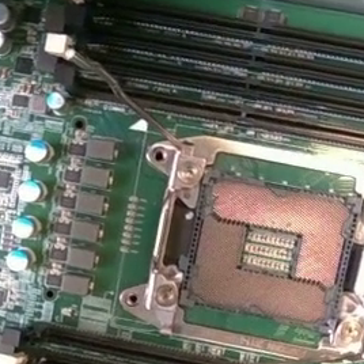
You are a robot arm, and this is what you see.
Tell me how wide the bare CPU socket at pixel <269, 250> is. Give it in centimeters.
The bare CPU socket at pixel <269, 250> has a width of 5.7 cm.
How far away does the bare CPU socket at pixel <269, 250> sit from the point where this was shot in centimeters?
From the viewpoint of this photo, the bare CPU socket at pixel <269, 250> is 20.2 cm away.
